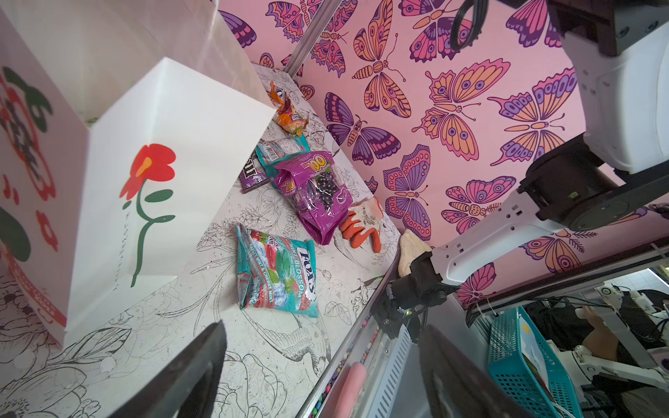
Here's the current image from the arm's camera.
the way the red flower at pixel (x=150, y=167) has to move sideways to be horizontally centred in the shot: right.
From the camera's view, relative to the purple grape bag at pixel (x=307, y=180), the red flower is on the left.
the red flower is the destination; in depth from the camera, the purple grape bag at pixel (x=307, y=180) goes closer
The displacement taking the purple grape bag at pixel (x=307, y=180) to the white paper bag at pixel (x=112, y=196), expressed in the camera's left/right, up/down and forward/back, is 2.8 inches left, 1.6 inches down and 13.9 inches back.
